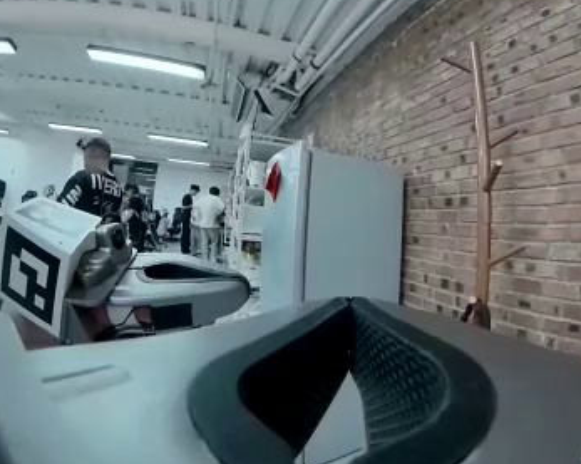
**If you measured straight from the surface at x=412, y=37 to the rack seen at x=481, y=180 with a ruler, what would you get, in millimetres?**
approx 1152 millimetres

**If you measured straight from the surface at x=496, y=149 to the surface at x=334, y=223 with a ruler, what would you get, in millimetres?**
approx 681 millimetres

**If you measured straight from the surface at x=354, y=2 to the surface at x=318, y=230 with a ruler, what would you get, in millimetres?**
approx 1629 millimetres

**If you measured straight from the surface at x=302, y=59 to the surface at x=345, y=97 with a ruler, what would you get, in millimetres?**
approx 489 millimetres

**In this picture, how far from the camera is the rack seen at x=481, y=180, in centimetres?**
I'd say 45.3 centimetres.

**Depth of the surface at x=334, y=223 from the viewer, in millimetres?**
Around 988 millimetres.

